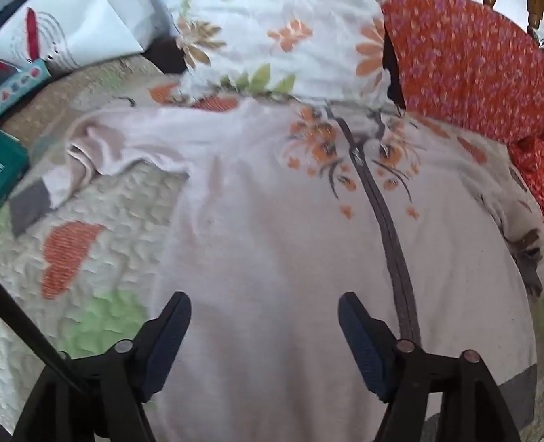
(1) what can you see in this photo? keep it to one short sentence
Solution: a pale long-sleeved top spread out on a patterned quilt, with pillows behind it, something teal at the left edge and black gripper fingers in front.
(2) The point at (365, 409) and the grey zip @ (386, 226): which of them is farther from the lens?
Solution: The grey zip @ (386, 226).
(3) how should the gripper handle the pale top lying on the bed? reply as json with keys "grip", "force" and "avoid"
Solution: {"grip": "pinch a fold of fabric near the hem or a shoulder", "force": "gentle", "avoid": "catching the quilt underneath or snagging the flower decoration"}
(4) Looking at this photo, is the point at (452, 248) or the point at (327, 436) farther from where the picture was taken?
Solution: The point at (452, 248).
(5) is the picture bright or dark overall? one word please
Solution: bright
